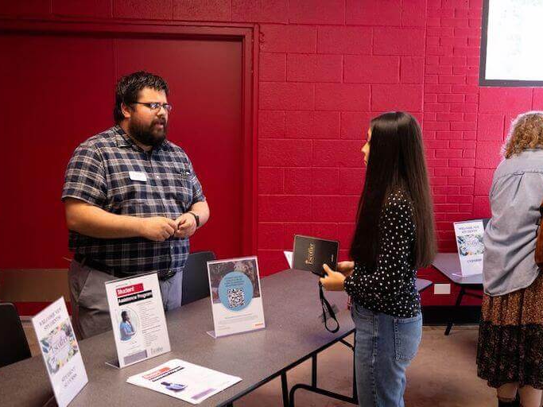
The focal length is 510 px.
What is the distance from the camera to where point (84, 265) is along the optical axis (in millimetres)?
2011

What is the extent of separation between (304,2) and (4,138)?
2405mm

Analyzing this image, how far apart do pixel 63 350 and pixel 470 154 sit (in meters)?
3.41

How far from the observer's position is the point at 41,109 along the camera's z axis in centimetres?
377

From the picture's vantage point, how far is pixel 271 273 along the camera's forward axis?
383 centimetres

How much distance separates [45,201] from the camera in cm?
383

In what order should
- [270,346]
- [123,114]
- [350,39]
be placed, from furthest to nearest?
[350,39]
[123,114]
[270,346]

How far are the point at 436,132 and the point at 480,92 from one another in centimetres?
46

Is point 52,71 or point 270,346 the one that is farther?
point 52,71

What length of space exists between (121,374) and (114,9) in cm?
287

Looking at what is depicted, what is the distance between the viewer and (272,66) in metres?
3.68

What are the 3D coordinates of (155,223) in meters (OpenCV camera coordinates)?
(-0.43, 0.08, 1.89)

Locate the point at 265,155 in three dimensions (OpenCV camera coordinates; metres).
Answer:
(-0.04, -0.35, 3.73)

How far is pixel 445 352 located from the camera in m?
3.49

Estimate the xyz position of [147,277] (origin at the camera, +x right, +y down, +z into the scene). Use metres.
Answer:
(-0.39, 0.23, 1.60)

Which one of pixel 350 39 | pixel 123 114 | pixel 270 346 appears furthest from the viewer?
pixel 350 39

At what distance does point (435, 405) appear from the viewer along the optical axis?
2.75m

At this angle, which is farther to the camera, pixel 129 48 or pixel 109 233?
pixel 129 48

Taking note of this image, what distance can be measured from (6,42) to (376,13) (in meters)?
2.68

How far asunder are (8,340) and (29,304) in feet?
7.61

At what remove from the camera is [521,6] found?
12.6 feet

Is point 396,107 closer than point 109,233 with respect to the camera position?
No

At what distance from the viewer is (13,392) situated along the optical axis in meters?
1.42
